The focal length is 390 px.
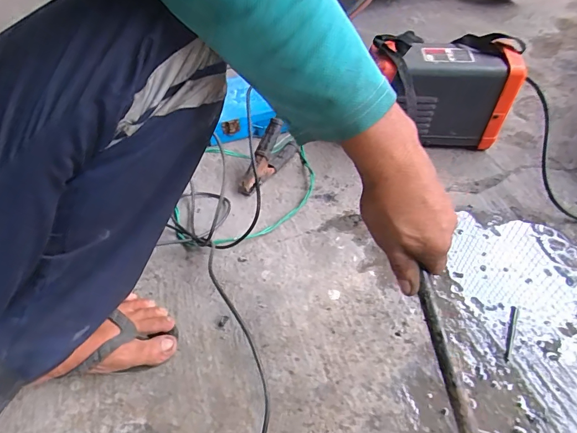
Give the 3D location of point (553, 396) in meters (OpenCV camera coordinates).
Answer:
(0.305, 0.208, 0.448)

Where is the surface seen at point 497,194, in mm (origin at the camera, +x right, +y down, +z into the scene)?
(358, -38, 667)

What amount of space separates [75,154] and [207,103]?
4.46 inches

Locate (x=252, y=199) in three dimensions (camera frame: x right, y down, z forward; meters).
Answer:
(-0.061, -0.030, 0.660)

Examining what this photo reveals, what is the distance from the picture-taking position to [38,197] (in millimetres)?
305

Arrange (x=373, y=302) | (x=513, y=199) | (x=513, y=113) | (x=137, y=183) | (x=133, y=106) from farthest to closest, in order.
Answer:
(x=513, y=113)
(x=513, y=199)
(x=373, y=302)
(x=137, y=183)
(x=133, y=106)

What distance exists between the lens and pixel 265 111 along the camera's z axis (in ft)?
2.382

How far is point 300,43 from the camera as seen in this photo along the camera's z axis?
0.264 metres

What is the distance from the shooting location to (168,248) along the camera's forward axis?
0.590 m

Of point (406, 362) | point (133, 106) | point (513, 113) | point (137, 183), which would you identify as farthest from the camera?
point (513, 113)

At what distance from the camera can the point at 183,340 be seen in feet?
1.638

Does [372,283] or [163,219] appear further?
[372,283]

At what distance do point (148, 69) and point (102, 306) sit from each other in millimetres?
246

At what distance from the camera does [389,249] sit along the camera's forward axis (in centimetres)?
33.9

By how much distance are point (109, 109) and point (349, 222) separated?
1.392 feet

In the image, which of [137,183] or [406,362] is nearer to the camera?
[137,183]

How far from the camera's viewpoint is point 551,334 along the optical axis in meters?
0.497

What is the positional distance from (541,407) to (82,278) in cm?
51.8

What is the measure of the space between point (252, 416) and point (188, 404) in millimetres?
77

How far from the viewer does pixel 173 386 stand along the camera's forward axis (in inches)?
18.39

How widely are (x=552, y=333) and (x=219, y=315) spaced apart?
1.417ft

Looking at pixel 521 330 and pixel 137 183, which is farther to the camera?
pixel 521 330

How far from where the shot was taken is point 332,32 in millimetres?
267
